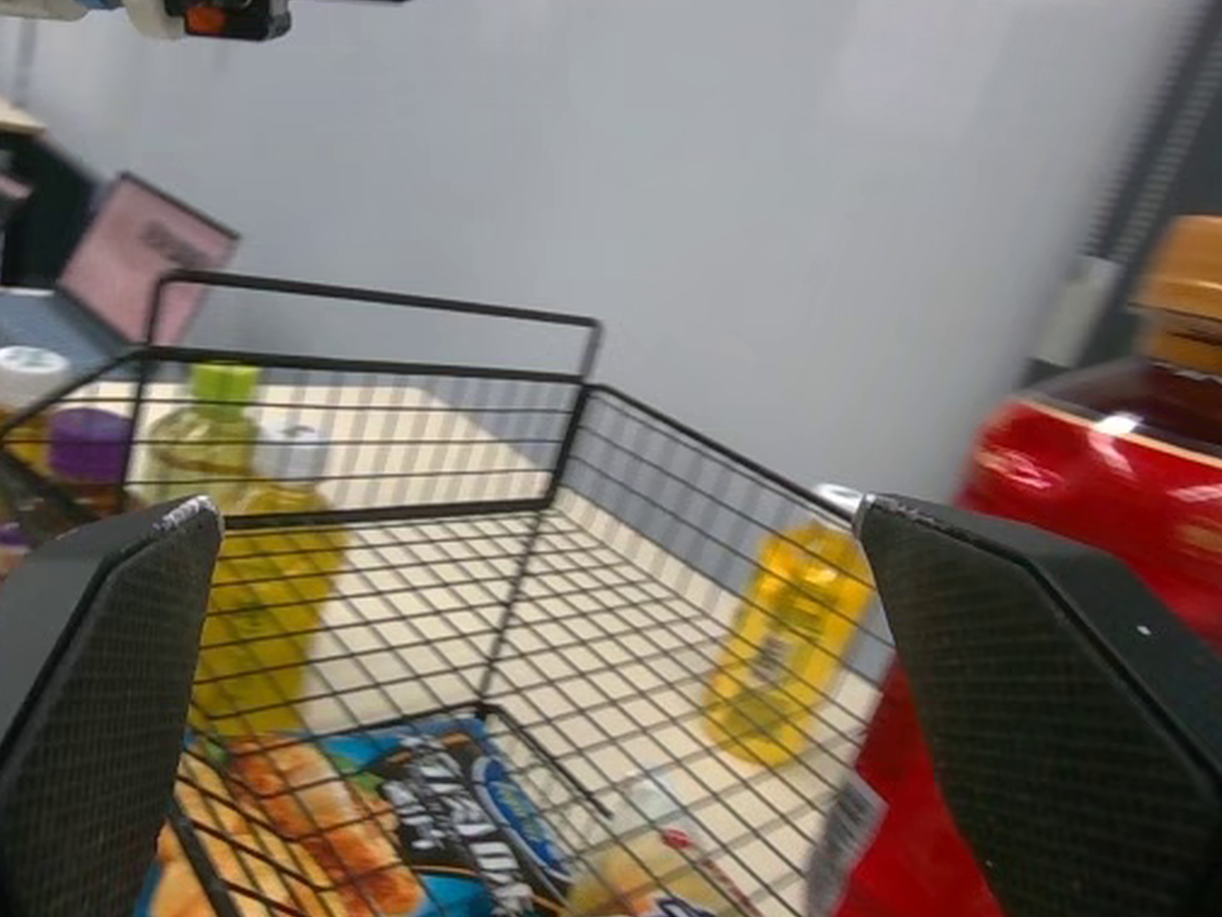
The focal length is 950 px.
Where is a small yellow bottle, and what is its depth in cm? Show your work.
Pixel: (799, 613)
Edges: (736, 620), (838, 663)
Apparent size = sqrt((838 - 736)^2 + (663 - 620)^2) = 111 px
True size ≈ 5.7 cm
Distance = focal length * true size / apparent size = 950 * 5.7 / 111 = 48.8 cm
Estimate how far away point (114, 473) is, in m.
0.330
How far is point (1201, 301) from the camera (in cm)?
14.0
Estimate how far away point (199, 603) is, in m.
0.095
